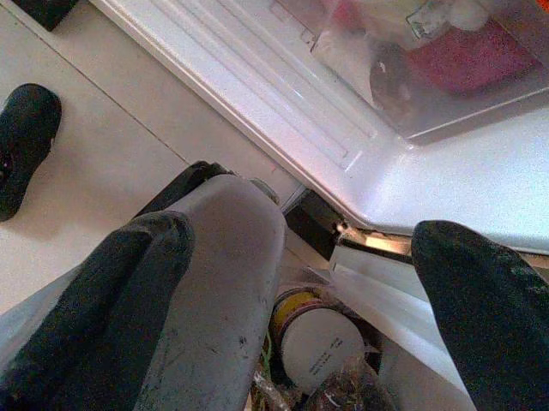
**Could you work out the distance between the point at column 470, row 236 and the point at column 100, row 104? Report lengths in centimeters.**
about 58.0 centimeters

**As seen in the photo, which lies farther from the camera: the point at column 363, row 21 or the pale tiled floor at pixel column 78, row 170?**
the pale tiled floor at pixel column 78, row 170

**Has the point at column 100, row 104 got more than 30 centimeters of space between it and the camera?**
yes

**I need to know if the point at column 333, row 122 is closer than 20 centimeters to the camera.**
no

